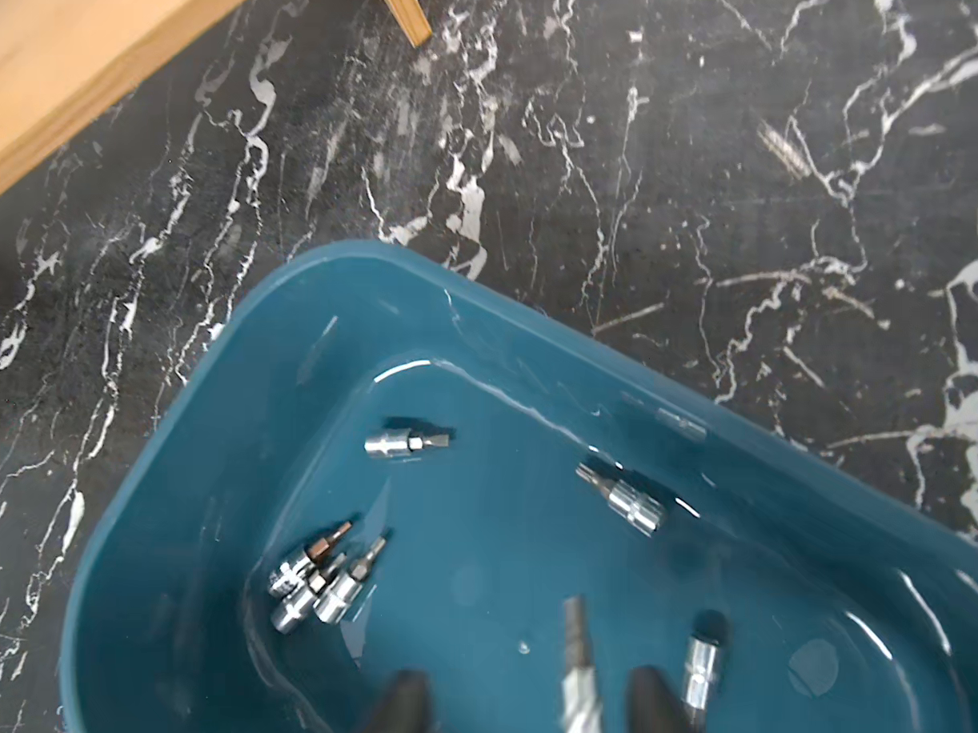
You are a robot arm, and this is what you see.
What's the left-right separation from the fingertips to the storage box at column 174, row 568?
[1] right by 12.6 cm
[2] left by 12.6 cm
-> 2
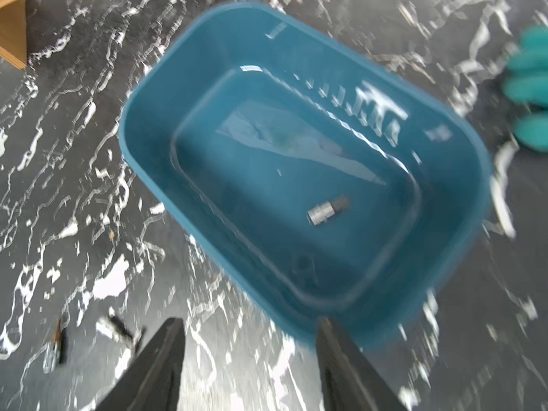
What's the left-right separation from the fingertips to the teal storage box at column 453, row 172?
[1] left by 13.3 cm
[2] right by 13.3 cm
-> 2
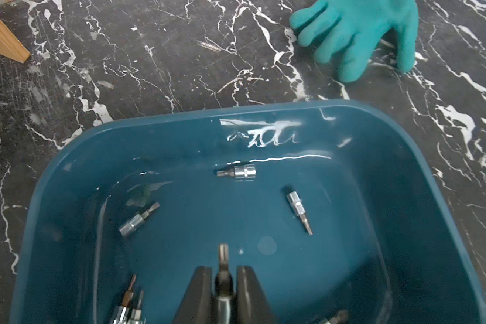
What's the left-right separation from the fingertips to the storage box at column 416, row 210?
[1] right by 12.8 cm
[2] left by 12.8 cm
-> 1
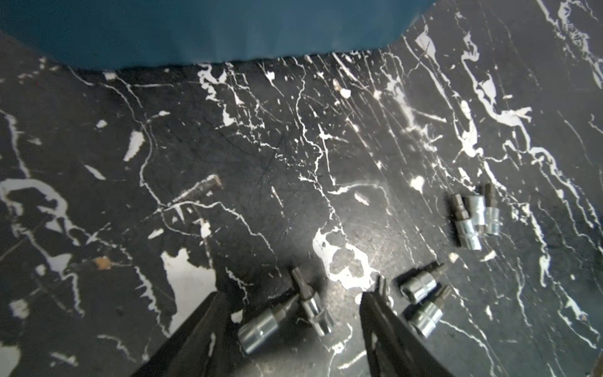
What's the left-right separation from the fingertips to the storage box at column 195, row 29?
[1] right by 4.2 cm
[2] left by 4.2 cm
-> 2
